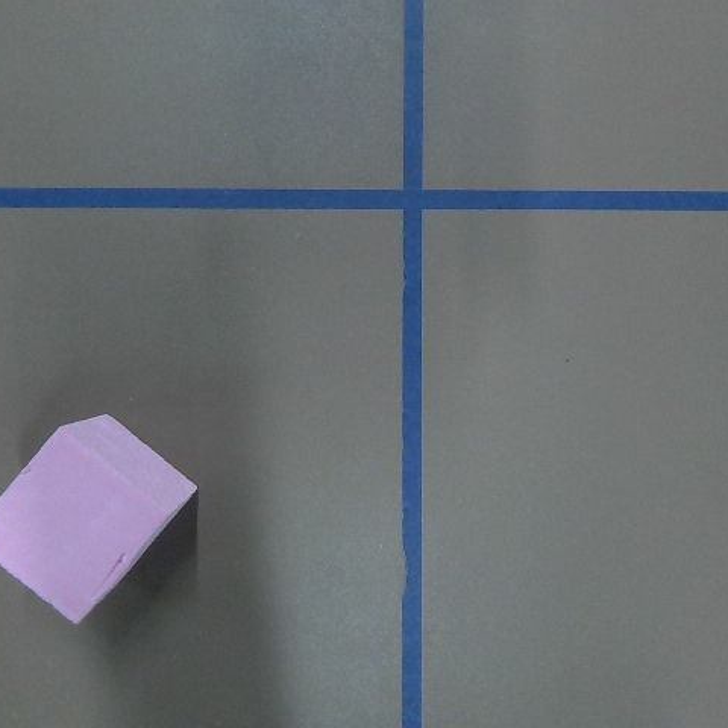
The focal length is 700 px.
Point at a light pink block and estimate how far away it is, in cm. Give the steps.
Location: (94, 496)
Endpoints: (23, 581), (140, 442)
Apparent span = √((140 - 23)² + (581 - 442)²) = 182 px
Actual span ≈ 7.9 cm
Distance from the camera = focal length × actual span / apparent span = 700 × 7.9 / 182 = 30.4 cm
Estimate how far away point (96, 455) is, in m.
0.30
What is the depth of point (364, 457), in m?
0.36
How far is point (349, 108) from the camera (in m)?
0.36
